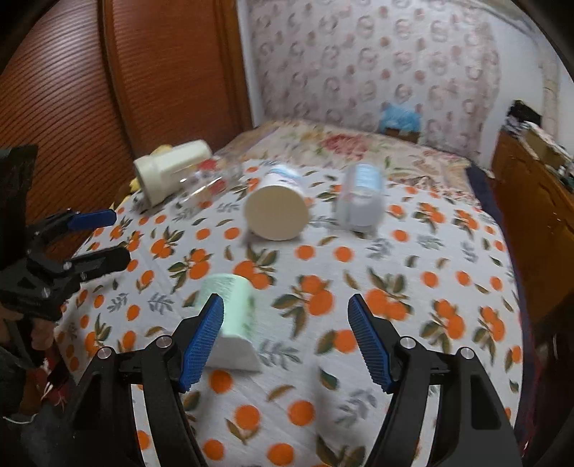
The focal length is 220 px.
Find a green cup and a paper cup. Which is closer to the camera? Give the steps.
Green cup: at (229, 309), depth ≈ 13.9 cm
Paper cup: at (276, 208), depth ≈ 23.0 cm
Comparison: 13.9 < 23.0
Closer to the camera: green cup
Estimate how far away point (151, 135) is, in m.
0.769
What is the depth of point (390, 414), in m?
0.044
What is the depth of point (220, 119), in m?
1.138
